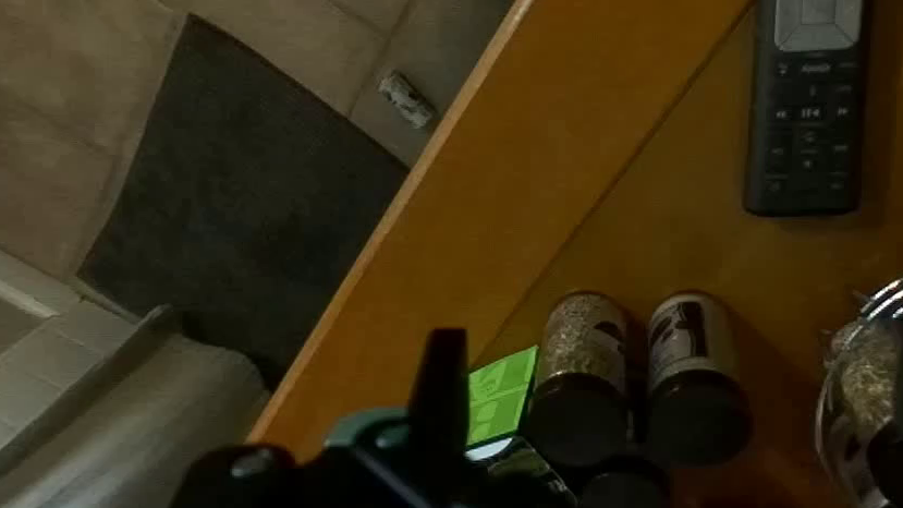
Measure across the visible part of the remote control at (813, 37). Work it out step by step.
True size ≈ 4.6 cm
Edges: (755, 34), (869, 40)
Apparent size = √((869 - 755)² + (40 - 34)²) = 114 px
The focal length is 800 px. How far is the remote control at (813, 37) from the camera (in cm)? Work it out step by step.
Distance = focal length × true size / apparent size = 800 × 4.6 / 114 = 32.3 cm
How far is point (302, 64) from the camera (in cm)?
128.7
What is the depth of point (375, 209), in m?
1.390
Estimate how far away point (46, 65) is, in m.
1.359
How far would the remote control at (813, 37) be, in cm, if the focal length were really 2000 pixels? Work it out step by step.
Distance = focal length × true size / apparent size = 2000 × 4.6 / 114 = 80.7 cm
